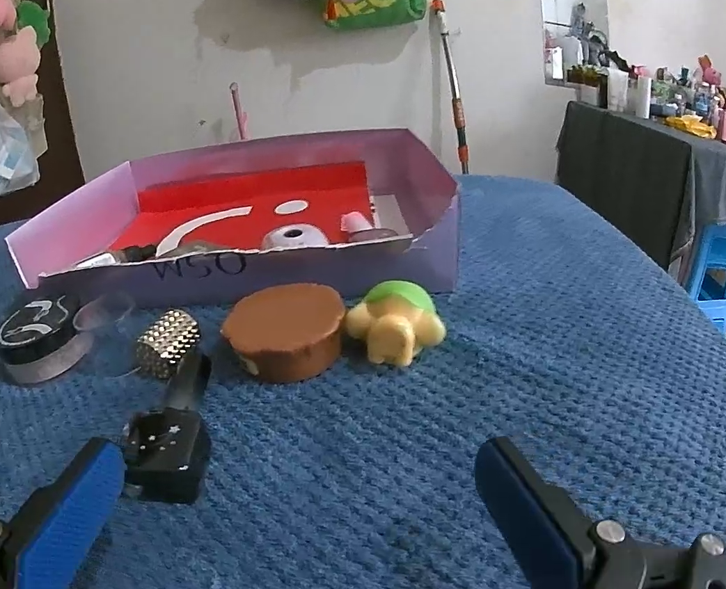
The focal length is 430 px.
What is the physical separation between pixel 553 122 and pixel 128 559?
1.656m

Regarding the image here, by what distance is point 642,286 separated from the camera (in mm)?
266

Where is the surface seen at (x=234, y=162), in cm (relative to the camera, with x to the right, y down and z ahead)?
(-13.2, -14.2, 42.2)

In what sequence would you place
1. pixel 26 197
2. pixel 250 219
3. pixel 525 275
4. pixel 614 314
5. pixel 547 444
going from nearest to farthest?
pixel 547 444, pixel 614 314, pixel 525 275, pixel 250 219, pixel 26 197

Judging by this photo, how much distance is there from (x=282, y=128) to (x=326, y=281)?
49.85 inches

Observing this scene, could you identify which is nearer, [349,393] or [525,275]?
[349,393]

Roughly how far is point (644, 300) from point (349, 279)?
0.673 ft

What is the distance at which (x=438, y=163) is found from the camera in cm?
27.9

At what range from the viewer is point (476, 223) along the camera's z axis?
0.365 metres

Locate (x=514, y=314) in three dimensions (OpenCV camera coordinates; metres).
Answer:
(0.090, 0.011, 0.240)

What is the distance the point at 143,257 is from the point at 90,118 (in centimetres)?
141.4

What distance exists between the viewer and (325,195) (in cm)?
42.2

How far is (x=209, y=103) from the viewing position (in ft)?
4.247

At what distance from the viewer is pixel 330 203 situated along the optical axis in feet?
1.331

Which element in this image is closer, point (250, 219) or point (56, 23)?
point (250, 219)

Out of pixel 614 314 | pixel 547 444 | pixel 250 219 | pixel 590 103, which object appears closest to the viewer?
pixel 547 444

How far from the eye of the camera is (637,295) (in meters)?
0.256

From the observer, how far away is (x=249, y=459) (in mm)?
157

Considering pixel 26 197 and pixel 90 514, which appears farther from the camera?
pixel 26 197

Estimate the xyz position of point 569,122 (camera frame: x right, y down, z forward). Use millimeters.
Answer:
(755, -613, 1313)

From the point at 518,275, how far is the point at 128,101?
150.9cm

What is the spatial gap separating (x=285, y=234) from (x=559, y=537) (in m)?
0.256

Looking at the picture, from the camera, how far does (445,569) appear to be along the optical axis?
11.5 cm
